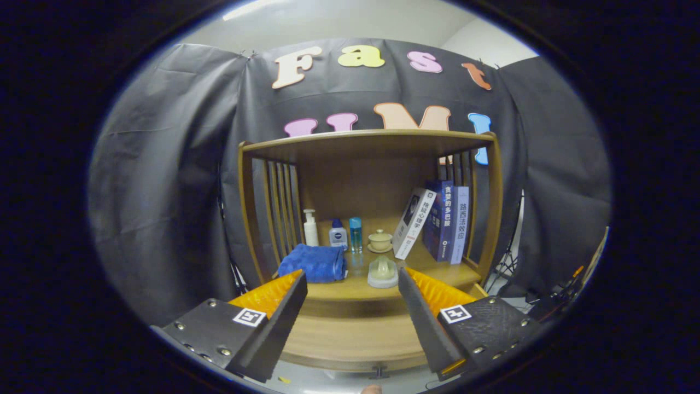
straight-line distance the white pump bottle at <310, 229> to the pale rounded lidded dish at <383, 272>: 12.4 inches.
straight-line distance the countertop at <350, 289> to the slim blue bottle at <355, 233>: 9.8 inches.
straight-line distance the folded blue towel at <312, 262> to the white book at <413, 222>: 12.4 inches.
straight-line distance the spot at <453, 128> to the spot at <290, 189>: 29.8 inches.
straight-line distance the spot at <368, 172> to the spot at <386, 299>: 19.8 inches.
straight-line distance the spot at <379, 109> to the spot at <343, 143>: 17.3 inches.
